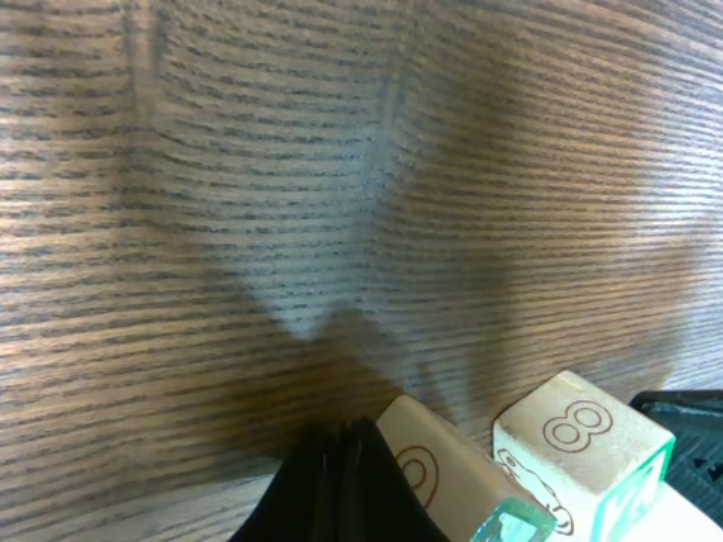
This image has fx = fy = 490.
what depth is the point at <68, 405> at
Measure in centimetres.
It's roughly 6.7 cm from the lens.
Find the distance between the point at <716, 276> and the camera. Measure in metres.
It's 0.173 m away.
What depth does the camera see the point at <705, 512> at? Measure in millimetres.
Maybe 134 mm.
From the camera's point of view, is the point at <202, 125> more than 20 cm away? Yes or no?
No.
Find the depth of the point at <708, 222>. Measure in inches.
6.1 in, roughly.
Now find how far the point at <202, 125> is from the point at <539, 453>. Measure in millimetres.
About 105 mm, straight-line.
